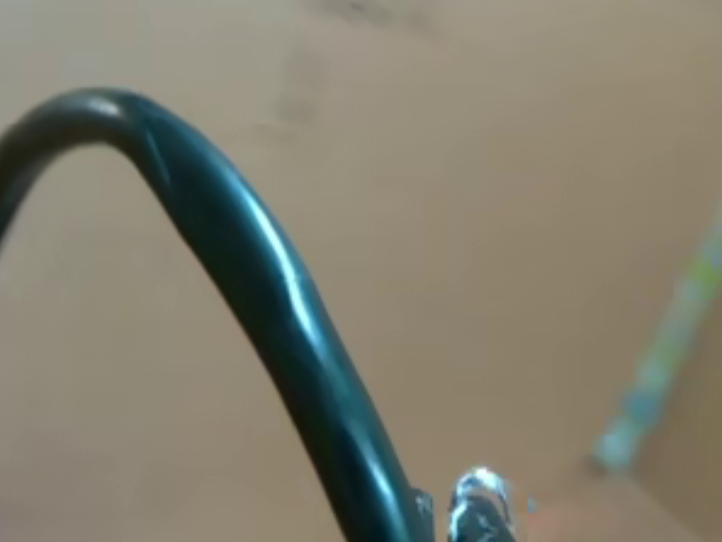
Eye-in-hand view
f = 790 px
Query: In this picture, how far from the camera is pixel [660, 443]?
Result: Around 45.1 in.
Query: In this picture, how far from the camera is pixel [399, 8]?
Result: Around 22.9 in.
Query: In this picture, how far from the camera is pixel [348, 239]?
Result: Around 26.5 in.
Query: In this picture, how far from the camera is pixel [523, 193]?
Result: Around 30.1 in.
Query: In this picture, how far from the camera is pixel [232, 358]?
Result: Around 26.5 in.
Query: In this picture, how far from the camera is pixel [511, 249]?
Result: Around 31.3 in.
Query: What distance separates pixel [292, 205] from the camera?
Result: About 24.5 in.
